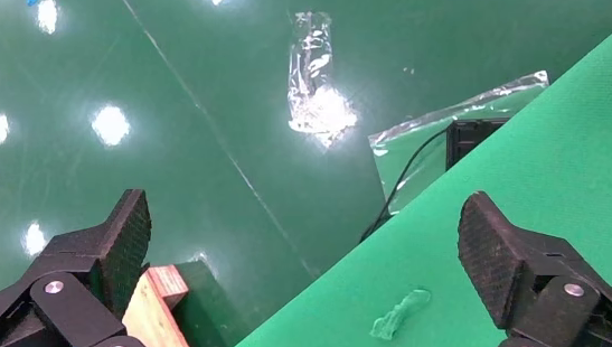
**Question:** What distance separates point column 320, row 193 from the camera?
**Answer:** approximately 13.4 inches

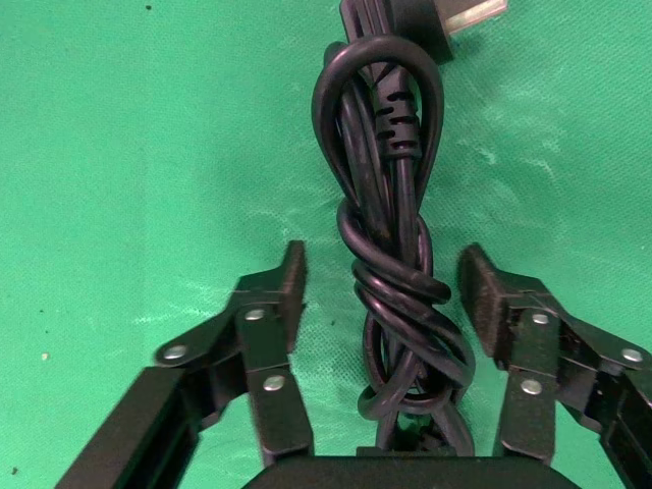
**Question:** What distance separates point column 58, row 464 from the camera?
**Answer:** approximately 8.5 inches

